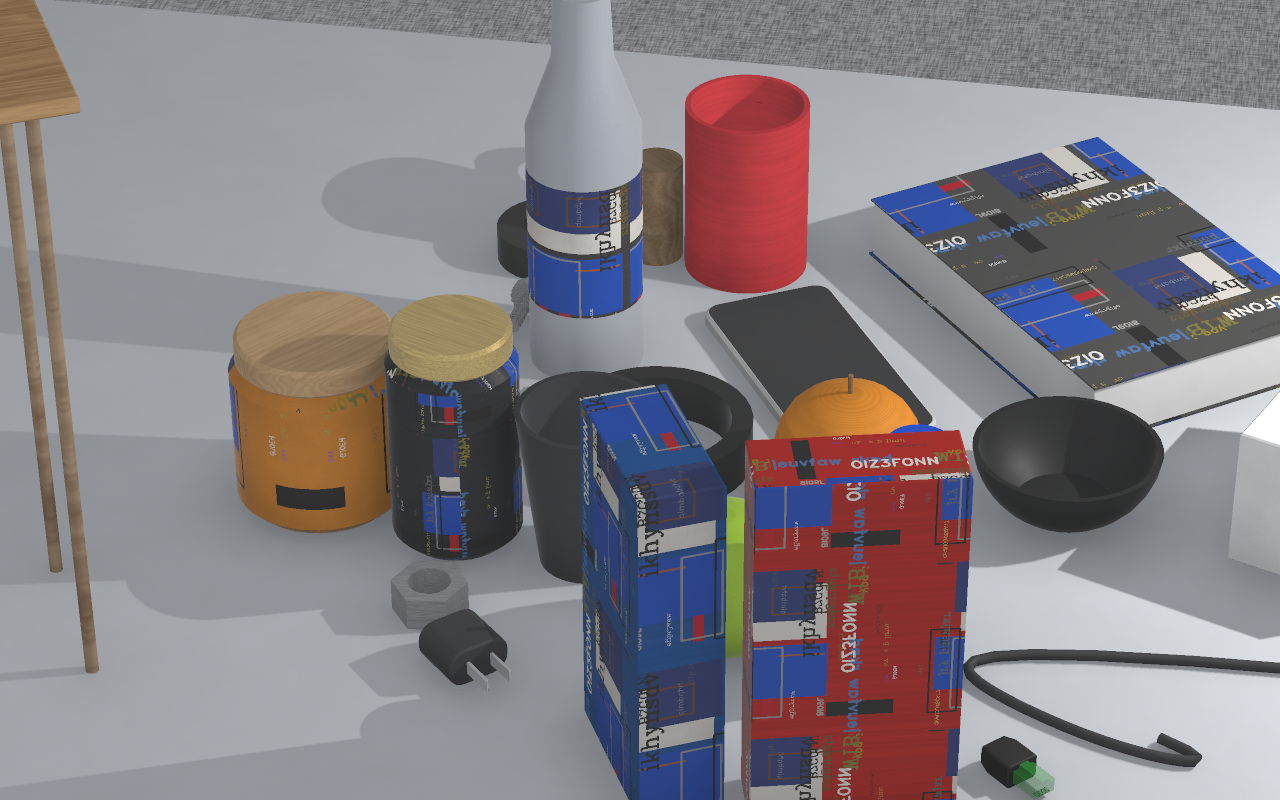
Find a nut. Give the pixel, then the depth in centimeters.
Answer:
(428, 592), 173.1 centimeters

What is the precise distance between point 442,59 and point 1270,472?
684 mm

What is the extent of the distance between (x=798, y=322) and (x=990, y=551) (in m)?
0.218

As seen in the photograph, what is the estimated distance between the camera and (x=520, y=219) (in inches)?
78.66

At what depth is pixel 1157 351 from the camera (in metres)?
1.849

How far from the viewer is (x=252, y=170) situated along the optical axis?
2.085 meters

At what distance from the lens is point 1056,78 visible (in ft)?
13.103

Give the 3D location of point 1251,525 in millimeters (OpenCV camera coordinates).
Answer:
(294, 60, 1738)

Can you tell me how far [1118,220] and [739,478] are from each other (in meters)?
0.294

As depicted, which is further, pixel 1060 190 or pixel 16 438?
pixel 1060 190

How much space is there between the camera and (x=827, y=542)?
1.503 m

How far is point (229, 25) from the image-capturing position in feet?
7.347

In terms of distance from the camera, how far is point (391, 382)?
1.714m

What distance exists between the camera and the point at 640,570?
1.515m

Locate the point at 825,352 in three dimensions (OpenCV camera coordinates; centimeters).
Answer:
(9.8, -2.5, 190.0)

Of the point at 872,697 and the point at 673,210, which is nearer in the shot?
the point at 872,697

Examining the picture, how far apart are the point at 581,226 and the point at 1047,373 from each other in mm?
252
